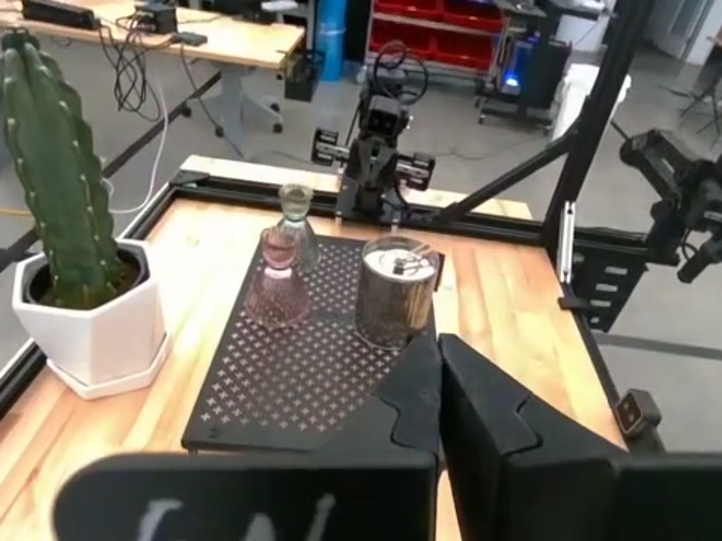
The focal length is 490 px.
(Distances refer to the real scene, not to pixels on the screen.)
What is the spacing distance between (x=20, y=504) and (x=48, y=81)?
15.30 inches

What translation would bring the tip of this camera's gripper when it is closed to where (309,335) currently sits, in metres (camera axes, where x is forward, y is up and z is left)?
(0.394, -0.047, 0.070)

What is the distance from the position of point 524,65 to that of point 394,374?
448.6 cm

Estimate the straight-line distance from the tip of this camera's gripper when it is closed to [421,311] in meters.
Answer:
0.371

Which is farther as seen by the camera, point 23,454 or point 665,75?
point 665,75

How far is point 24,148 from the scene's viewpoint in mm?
446

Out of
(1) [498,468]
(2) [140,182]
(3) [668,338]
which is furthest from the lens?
(2) [140,182]

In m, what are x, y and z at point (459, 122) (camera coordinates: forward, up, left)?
(4.105, 1.262, -0.844)

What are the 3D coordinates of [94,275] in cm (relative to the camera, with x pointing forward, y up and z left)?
(52.4, -0.6, 27.7)

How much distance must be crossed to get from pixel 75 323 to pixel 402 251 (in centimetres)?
33.0

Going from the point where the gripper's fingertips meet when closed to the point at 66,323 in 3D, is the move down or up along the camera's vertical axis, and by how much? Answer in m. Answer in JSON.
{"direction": "down", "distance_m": 0.033}

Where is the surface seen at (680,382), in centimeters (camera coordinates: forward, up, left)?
(186.1, -45.3, -129.1)

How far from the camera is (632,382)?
1.840m

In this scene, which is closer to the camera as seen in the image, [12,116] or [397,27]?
[12,116]

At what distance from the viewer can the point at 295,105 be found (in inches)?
162.06

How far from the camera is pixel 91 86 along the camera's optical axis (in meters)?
3.426

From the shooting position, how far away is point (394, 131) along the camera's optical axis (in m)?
0.725

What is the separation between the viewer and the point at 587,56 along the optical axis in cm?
379.6

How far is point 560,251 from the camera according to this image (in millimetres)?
891

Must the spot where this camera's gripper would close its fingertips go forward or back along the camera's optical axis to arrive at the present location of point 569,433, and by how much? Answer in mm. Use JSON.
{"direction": "back", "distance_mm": 48}

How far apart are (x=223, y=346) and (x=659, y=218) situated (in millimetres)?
884

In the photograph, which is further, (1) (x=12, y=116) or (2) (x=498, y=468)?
(1) (x=12, y=116)

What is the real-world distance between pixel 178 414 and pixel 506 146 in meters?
3.668

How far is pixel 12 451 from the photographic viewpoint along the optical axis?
20.33 inches

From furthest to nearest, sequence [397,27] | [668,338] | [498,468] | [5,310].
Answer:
[397,27]
[668,338]
[5,310]
[498,468]

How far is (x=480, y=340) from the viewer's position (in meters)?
0.720

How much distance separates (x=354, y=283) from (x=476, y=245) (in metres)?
0.433
